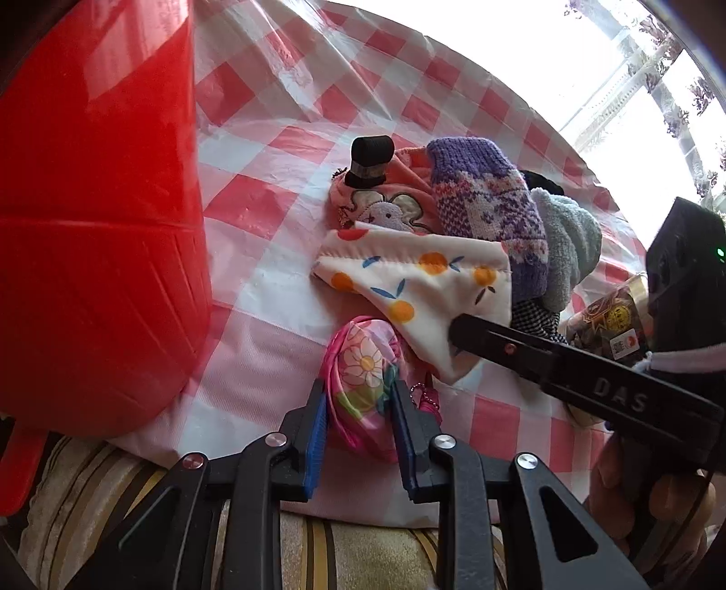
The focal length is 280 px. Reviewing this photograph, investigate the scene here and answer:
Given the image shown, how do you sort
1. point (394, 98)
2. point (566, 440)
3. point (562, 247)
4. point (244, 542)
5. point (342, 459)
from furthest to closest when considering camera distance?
point (394, 98), point (566, 440), point (562, 247), point (342, 459), point (244, 542)

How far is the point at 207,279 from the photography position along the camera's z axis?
11.1 cm

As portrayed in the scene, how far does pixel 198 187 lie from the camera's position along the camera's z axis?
0.083m

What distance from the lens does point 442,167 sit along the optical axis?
0.556 feet

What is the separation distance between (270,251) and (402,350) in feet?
0.337

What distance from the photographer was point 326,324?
0.163 metres

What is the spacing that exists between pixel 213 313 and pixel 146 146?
112mm

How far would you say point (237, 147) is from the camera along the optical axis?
0.676ft

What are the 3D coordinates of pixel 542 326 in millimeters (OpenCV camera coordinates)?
(151, 11, 194)

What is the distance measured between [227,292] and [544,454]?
281mm

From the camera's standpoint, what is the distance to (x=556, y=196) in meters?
0.177

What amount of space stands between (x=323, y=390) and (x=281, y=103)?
0.297 meters

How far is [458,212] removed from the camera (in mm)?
167

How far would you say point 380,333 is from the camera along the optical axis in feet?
0.432

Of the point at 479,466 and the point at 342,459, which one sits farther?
the point at 342,459

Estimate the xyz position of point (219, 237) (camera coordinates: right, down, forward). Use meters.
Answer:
(-0.090, -0.049, 0.162)

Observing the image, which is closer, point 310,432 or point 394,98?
point 310,432
